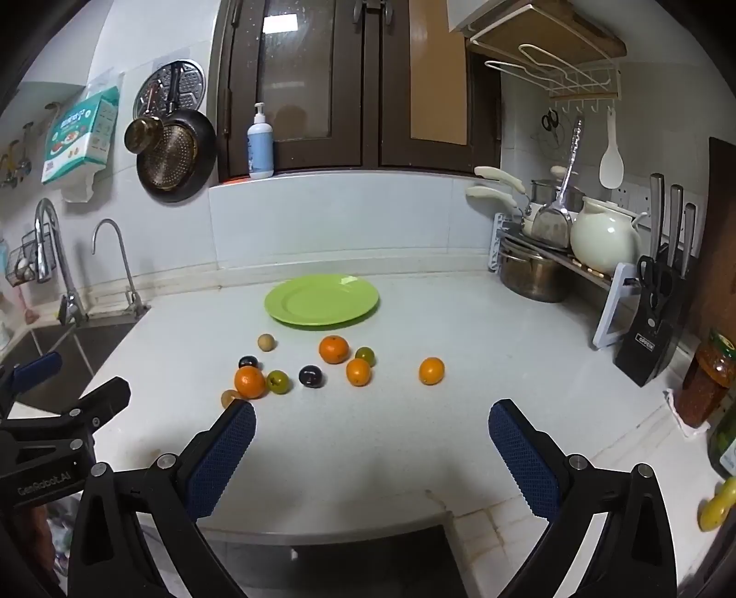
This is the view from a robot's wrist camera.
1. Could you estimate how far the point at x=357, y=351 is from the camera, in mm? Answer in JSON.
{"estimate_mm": 375}
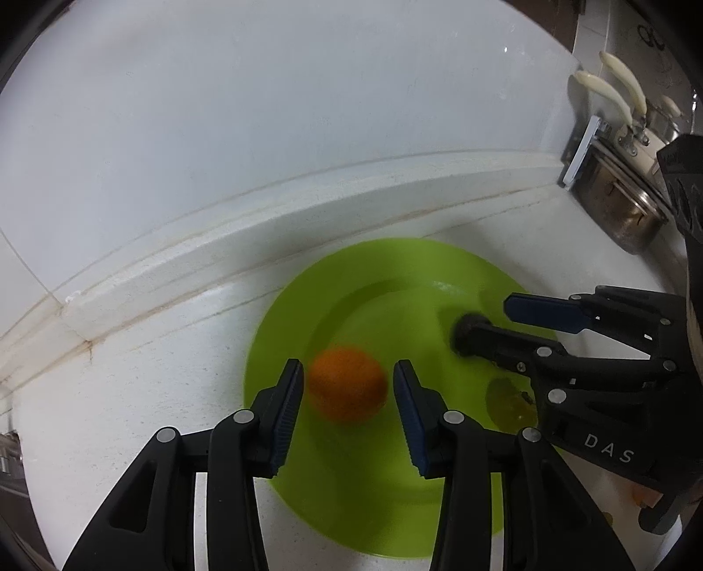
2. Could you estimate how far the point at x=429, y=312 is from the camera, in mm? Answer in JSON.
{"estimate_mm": 184}
